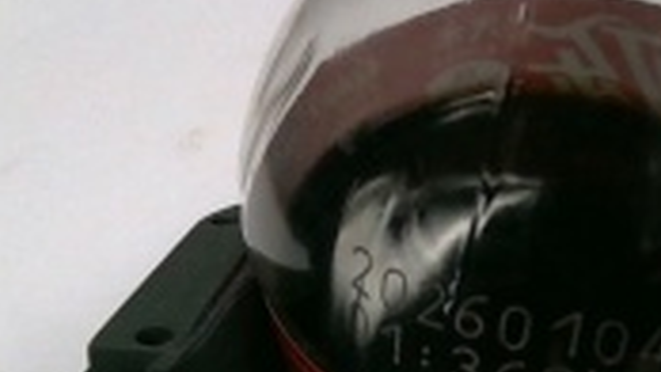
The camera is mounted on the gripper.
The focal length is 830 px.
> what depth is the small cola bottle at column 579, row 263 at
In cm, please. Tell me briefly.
6.3cm, roughly.
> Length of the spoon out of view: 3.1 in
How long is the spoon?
3.1 in
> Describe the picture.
A close-up of a rounded, shiny, dark container with printed digits, beside a dark part with holes, against a pale background.
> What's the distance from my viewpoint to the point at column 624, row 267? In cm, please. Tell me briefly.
Approximately 6.2cm.
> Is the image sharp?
No, it's rather blurry.
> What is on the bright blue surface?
The surface is white, not blue.
